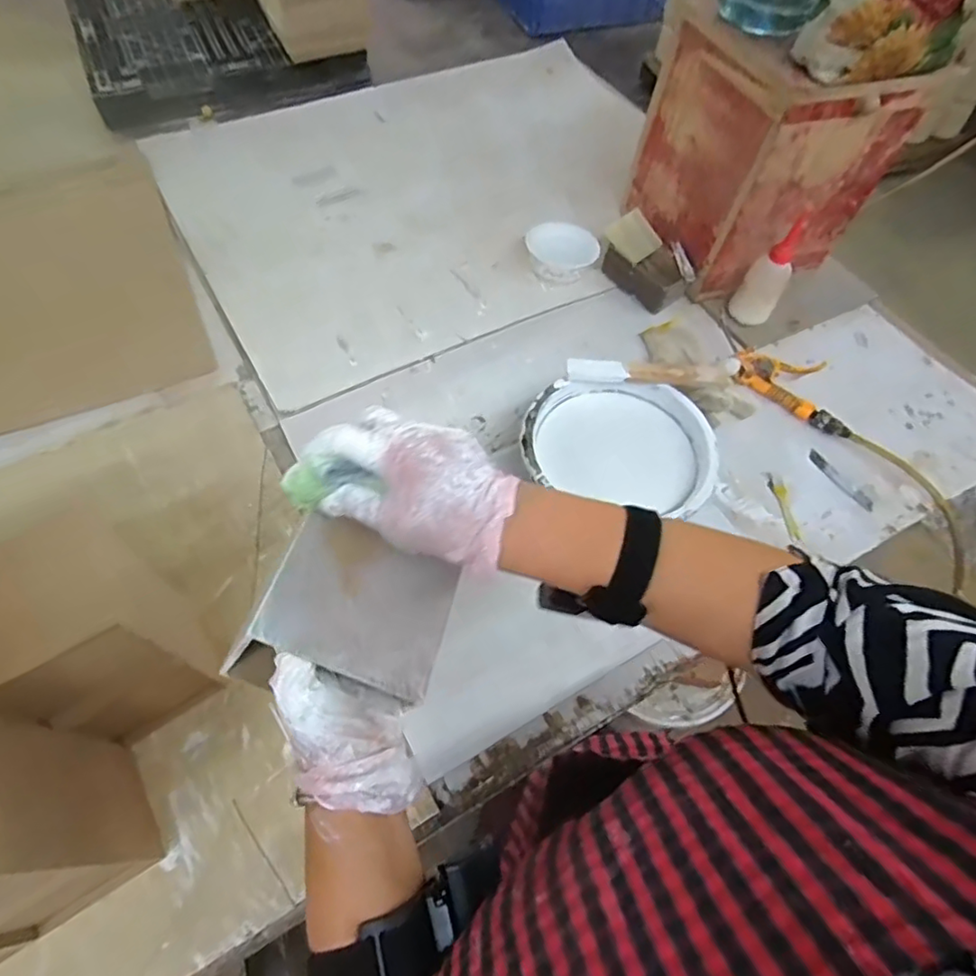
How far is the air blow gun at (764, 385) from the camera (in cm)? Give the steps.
Edges: (734, 373), (851, 437)
True span ≈ 19.0 cm
Span in the image = √((851 - 734)² + (437 - 373)²) = 133 px
Focal length ≈ 580 px
Depth = focal length · true span / span in the image = 580 · 19.0 / 133 = 82.9 cm
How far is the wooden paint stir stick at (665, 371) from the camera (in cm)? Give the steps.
Edges: (566, 373), (740, 371)
True span ≈ 21.5 cm
Span in the image = √((740 - 566)² + (373 - 371)²) = 174 px
Depth = focal length · true span / span in the image = 580 · 21.5 / 174 = 71.7 cm
